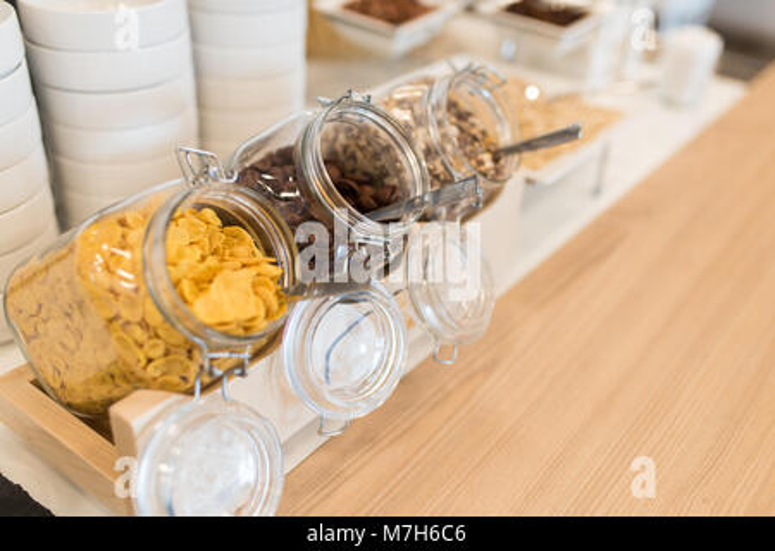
The actual length of the white ceramic bowl located at 111,66 is close to 130 mm.
The white ceramic bowl located at 111,66 sits 983 mm from the camera.
